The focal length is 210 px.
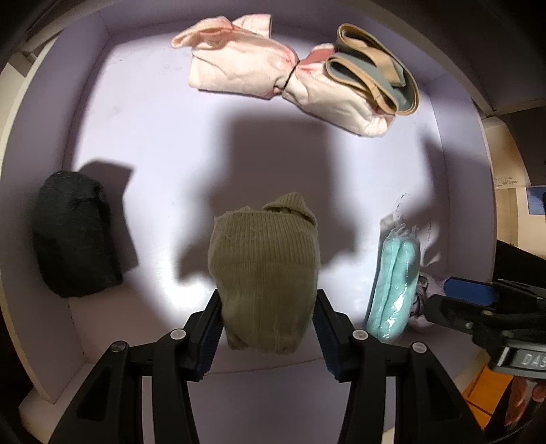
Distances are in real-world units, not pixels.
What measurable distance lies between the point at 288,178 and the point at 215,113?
0.078 meters

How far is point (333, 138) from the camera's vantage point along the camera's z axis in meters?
0.163

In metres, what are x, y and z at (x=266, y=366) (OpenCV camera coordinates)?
(-0.003, 0.120, 0.170)

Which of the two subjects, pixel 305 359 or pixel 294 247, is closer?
pixel 294 247

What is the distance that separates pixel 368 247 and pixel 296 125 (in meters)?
0.126

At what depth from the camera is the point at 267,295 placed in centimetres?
9.9

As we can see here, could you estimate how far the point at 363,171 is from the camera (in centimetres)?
17.3

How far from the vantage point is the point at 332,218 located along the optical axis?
0.555ft

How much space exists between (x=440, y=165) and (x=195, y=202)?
30.3 centimetres

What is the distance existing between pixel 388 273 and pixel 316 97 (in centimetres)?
15.5

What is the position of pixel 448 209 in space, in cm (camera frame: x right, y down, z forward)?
(25.0, -4.0, 21.4)

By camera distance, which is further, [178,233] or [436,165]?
[436,165]

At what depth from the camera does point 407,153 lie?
18.7 cm

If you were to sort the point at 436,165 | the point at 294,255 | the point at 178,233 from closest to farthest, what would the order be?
1. the point at 294,255
2. the point at 178,233
3. the point at 436,165

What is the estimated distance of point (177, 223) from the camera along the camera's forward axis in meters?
0.142

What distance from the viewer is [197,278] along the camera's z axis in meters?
0.148

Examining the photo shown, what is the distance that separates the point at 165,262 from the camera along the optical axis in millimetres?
141
